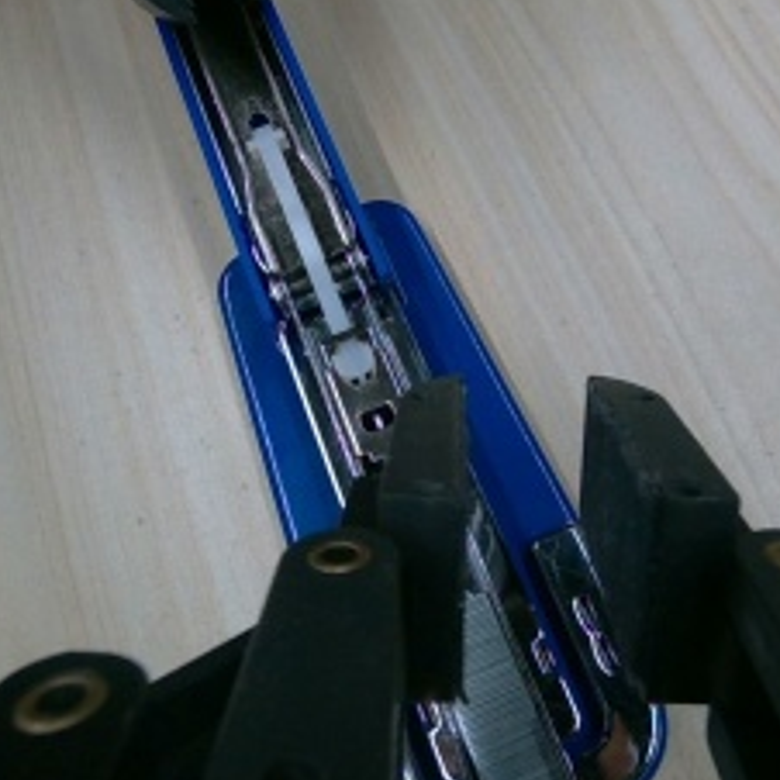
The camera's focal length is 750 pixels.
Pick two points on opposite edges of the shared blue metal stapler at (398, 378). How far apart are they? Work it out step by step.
Real span ~ 5.1 cm
Edge pixels: (261, 441), (481, 341)
Apparent span = sqrt((481 - 261)**2 + (441 - 341)**2) = 242 px
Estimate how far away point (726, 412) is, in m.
0.163
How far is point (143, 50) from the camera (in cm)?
20.1
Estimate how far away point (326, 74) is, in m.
0.195
